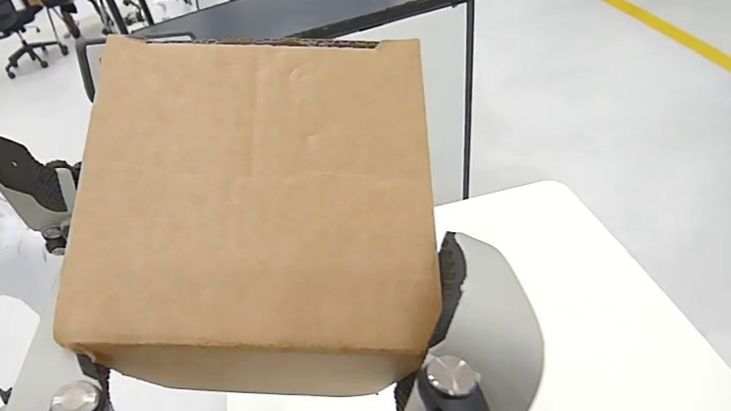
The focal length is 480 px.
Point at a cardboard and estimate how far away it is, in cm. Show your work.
Pixel: (253, 226)
Edges: (74, 213), (432, 218)
Apparent span = √((432 − 74)² + (218 − 213)²) = 358 px
True span ≈ 7.8 cm
Depth = focal length × true span / apparent span = 480 × 7.8 / 358 = 10.5 cm
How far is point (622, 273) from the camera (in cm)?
64.4
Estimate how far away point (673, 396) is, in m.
0.515
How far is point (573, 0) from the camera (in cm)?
286.1
